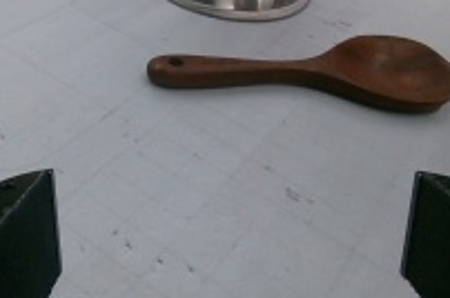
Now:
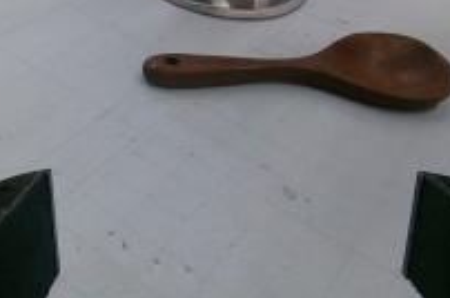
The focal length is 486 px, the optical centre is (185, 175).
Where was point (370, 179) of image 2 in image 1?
[372, 181]
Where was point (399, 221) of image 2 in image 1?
[401, 223]
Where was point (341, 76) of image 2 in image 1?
[344, 78]
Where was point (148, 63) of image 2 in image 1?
[152, 64]
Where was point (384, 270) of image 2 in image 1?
[385, 271]
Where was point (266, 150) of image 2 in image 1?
[268, 151]
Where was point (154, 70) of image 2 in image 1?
[158, 70]
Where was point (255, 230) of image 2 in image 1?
[257, 230]
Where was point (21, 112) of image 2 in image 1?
[25, 111]
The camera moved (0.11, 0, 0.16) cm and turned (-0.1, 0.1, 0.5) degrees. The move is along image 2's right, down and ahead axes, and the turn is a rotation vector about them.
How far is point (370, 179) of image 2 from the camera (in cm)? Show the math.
Match in image 1: (372, 181)
Lens distortion: small
With the camera's turn undone = (372, 181) rotated by (0.1, -0.1, -0.5) degrees = (371, 179)
Parallax in x = 371 - 370 = 1 px, too small to triangulate
Depth by eye ≈ 27.0 cm
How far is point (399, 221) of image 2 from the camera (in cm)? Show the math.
Match in image 1: (401, 223)
Lens distortion: small
With the camera's turn undone = (401, 223) rotated by (0.1, -0.1, -0.5) degrees = (400, 220)
Parallax in x = 400 - 399 = 1 px, too small to triangulate
Depth by eye ≈ 25.2 cm
